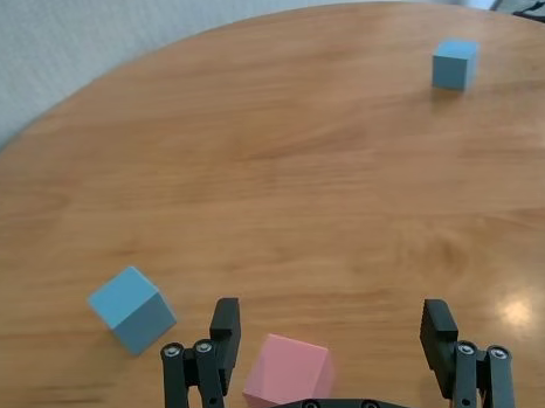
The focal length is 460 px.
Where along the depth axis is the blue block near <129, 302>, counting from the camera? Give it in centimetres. 24.3 centimeters
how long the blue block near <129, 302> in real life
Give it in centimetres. 4.2 centimeters
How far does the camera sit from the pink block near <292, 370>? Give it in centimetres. 20.0 centimeters
